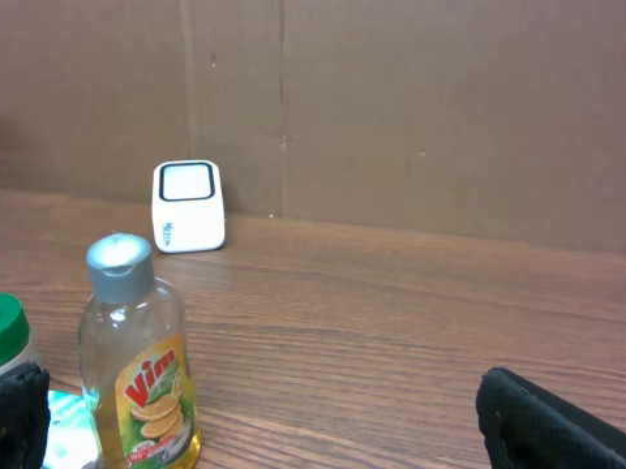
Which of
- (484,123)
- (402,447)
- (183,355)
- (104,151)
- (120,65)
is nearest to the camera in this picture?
(183,355)

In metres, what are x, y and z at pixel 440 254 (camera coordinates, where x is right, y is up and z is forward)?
(0.164, -0.026, 0.567)

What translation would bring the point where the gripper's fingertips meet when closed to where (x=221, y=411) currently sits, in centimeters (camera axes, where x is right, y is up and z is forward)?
(-6.2, -10.0, 22.2)

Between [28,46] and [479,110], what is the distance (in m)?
0.67

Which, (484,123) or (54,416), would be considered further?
(484,123)

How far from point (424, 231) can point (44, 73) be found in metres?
0.64

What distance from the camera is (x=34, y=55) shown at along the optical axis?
2.051ft

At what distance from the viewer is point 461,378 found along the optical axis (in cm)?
36.6

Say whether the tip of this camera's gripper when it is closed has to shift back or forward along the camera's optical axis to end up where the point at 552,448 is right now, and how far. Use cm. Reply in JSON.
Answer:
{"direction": "back", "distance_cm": 1.9}

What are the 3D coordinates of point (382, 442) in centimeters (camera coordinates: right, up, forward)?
(4.9, -14.7, 30.3)

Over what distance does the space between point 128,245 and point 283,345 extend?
21.8 centimetres

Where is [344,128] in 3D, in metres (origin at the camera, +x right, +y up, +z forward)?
(0.042, 0.145, 0.583)

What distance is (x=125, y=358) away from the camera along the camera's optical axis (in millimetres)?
212

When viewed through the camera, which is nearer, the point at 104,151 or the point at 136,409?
the point at 136,409

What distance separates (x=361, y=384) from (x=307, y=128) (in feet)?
1.20

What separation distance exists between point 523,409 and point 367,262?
459 mm

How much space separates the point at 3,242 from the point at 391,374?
53.4cm

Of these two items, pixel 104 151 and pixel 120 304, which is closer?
pixel 120 304

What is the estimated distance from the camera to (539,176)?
1.849ft

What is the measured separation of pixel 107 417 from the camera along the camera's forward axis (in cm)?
22.6

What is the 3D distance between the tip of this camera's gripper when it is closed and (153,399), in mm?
165

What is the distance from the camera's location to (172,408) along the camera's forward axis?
0.24 m

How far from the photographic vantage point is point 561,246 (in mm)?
598

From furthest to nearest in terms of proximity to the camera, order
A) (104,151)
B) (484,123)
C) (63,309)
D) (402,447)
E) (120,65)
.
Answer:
(104,151) → (120,65) → (484,123) → (63,309) → (402,447)

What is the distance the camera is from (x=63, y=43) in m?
0.61

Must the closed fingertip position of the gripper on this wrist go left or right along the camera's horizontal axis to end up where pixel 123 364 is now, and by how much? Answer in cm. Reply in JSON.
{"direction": "left", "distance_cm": 9.0}

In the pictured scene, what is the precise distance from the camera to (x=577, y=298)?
484 millimetres
